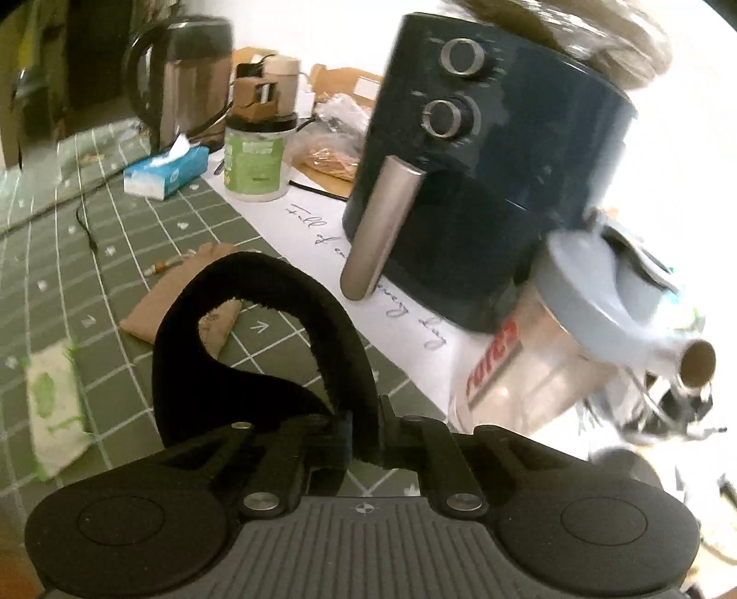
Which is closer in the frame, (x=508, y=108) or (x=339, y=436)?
(x=339, y=436)

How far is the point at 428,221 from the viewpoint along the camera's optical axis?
0.953 ft

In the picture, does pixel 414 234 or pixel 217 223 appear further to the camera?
pixel 217 223

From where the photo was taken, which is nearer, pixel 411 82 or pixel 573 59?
pixel 573 59

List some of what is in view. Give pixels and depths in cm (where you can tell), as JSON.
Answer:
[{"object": "blue lid", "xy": [576, 323], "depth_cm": 14.6}, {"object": "dark blue air fryer", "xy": [484, 184], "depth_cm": 24.4}, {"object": "green-labelled tub", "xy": [255, 161], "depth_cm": 39.5}, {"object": "blue tissue pack", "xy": [165, 173], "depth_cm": 38.7}, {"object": "green checked tablecloth", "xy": [114, 240], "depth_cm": 32.9}, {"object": "black fuzzy looped band", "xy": [257, 332]}]

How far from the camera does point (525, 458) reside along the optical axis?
72 mm

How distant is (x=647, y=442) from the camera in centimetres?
24.8

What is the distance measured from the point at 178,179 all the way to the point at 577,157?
0.481 m

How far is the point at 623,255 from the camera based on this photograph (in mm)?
132

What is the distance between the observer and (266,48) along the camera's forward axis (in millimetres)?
914

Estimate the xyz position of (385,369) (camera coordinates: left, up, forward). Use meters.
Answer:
(-0.019, -0.042, 0.297)

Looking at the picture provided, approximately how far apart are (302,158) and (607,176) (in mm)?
455

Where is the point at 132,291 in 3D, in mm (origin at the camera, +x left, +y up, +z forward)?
(229, 28, 288)

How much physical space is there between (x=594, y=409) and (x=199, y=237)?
1.572ft

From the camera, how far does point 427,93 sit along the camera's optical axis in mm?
231

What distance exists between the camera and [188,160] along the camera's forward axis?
416mm

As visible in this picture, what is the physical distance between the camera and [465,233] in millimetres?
277

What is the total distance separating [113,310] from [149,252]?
9.1cm
